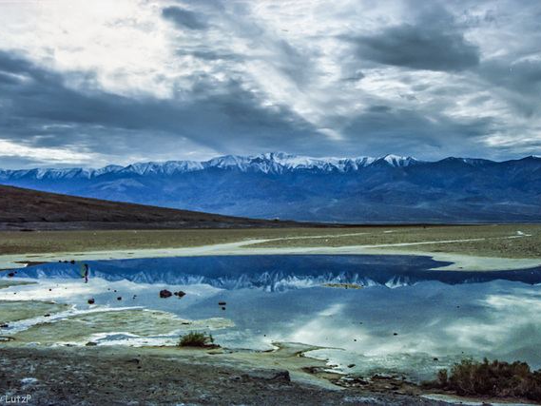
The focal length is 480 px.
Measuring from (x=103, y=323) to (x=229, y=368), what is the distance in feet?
18.5

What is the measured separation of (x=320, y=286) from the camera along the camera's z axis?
63.9ft

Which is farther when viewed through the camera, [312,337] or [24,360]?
[312,337]

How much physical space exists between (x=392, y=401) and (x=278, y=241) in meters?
45.2

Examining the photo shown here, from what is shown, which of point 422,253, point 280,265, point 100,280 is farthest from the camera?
point 422,253

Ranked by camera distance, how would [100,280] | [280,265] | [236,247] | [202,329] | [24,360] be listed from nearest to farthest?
[24,360] < [202,329] < [100,280] < [280,265] < [236,247]

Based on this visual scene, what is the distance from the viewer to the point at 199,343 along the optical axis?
1044 cm

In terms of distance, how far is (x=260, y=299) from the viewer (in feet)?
55.2

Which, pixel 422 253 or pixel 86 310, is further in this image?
pixel 422 253

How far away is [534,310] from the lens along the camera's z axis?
14158mm

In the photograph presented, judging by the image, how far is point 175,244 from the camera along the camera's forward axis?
46462mm

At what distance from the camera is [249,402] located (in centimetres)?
665

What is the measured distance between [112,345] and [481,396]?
7233 mm

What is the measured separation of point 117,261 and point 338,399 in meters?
25.6

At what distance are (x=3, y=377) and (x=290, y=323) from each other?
286 inches

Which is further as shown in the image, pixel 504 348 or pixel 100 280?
pixel 100 280

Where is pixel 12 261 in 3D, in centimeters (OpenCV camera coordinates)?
(-1615, 364, 3050)

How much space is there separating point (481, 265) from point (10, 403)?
79.3 ft

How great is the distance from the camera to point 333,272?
24.1 metres

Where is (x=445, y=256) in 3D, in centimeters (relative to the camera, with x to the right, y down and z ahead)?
(1157, 353, 3161)

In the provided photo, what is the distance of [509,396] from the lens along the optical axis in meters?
7.44

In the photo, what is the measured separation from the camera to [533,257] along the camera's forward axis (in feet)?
96.5

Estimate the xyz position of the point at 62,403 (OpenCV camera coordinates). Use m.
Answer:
(-2.73, 2.64, 6.38)
